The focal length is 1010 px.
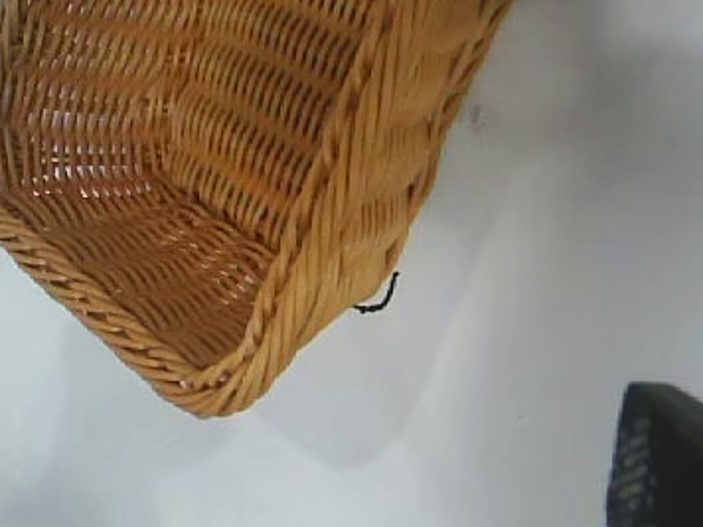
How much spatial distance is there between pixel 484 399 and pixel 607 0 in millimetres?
141

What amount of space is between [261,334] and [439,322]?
9.5cm

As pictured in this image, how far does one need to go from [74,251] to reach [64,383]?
0.156 meters

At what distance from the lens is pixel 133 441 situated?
0.477 metres

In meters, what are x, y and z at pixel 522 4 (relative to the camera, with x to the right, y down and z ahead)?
(0.058, -0.089, 0.352)

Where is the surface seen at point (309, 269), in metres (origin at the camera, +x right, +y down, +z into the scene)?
(-0.013, 0.002, 0.301)

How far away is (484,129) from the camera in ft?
1.186

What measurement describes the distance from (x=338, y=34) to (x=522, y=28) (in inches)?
2.83

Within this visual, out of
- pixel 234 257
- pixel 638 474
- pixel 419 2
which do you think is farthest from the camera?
pixel 234 257

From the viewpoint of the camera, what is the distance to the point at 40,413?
519mm

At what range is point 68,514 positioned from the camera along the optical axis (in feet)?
1.661

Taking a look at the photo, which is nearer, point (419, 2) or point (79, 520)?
point (419, 2)

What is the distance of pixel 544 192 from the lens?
0.349 m

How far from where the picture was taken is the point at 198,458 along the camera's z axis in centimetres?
45.2

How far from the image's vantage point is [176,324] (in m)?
0.339

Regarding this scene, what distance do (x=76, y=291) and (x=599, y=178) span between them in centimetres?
18.0

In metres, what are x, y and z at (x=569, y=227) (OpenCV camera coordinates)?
(0.071, -0.012, 0.345)

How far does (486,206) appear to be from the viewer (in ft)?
1.189

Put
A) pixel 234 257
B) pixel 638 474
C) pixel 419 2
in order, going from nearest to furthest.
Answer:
pixel 638 474
pixel 419 2
pixel 234 257

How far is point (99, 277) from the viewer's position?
0.356 metres

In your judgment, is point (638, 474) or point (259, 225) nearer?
point (638, 474)

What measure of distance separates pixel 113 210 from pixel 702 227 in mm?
223
